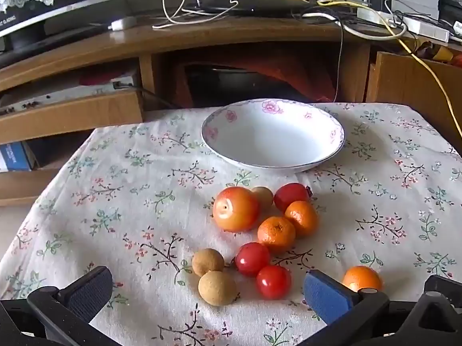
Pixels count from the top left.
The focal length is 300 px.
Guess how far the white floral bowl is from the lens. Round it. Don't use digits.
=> Sixteen inches.
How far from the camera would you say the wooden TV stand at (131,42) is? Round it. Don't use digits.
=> Sixteen inches.
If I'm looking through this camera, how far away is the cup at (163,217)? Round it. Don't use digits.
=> Cup not found.
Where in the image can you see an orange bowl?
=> Not found.
